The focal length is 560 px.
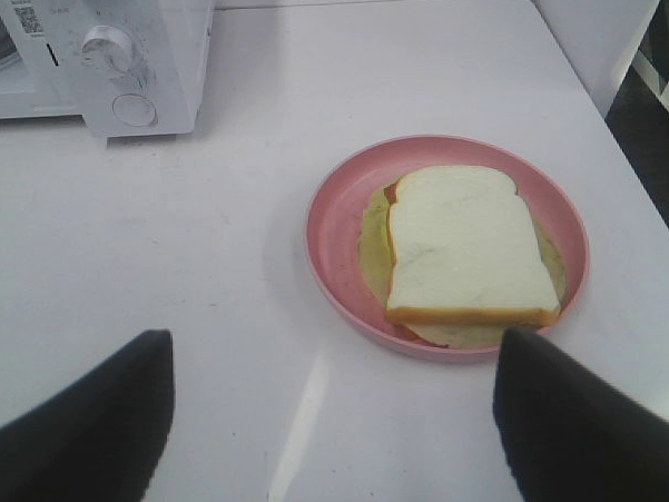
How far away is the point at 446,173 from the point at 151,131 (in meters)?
0.270

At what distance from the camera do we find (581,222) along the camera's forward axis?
1.370 feet

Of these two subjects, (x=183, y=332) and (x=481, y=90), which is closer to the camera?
(x=183, y=332)

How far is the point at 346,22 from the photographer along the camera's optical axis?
0.651 metres

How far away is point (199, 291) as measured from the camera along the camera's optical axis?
42.5cm

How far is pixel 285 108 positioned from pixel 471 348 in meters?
0.311

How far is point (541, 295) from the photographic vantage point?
354mm

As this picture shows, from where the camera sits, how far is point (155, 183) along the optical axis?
49.4 cm

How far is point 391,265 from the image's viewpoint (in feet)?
1.271

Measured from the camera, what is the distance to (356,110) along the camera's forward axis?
55.1cm

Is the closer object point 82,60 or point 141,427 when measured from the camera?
point 141,427

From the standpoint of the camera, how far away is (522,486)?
110 millimetres

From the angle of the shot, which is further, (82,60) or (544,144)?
(544,144)

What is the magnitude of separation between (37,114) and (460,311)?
0.394 metres

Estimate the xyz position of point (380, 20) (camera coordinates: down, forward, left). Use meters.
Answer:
(-0.274, 0.652, -0.054)

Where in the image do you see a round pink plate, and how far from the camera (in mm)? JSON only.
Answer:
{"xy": [336, 202], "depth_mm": 458}

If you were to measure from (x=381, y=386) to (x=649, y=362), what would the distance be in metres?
0.184

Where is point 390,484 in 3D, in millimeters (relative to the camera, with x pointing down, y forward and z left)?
(139, 340, -33)

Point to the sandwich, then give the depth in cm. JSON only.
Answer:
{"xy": [460, 239], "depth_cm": 38.3}
